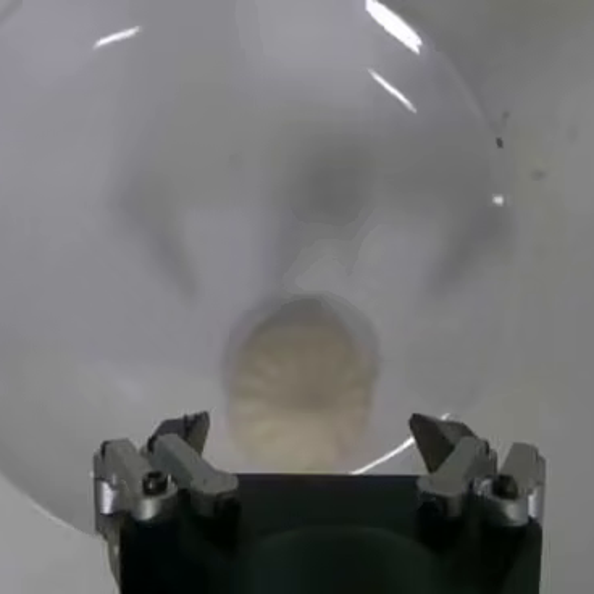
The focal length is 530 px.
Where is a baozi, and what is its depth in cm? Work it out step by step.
Location: (301, 386)
Endpoints: (243, 449), (354, 339)
Size in pixels = sqrt((354 - 243)^2 + (449 - 339)^2) = 156 px
True size: about 8.9 cm
Depth = focal length * true size / size in pixels = 530 * 8.9 / 156 = 30.2 cm
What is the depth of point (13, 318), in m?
0.28
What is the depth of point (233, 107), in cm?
28.7
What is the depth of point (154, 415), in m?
0.29
